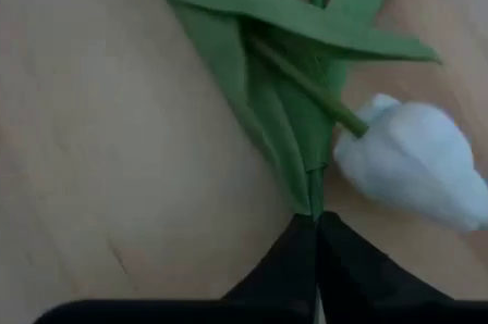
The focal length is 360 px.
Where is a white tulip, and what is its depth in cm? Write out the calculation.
Pixel: (416, 163)
Endpoints: (342, 132), (487, 181)
Span in pixels = √((487 − 342)² + (181 − 132)²) = 153 px
Actual span ≈ 4.2 cm
Depth = focal length × actual span ÷ span in pixels = 360 × 4.2 ÷ 153 = 9.9 cm
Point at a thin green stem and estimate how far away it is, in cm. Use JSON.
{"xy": [314, 192], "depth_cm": 11.4}
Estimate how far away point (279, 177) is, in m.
0.114
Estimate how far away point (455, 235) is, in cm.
12.2
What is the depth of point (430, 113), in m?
0.095
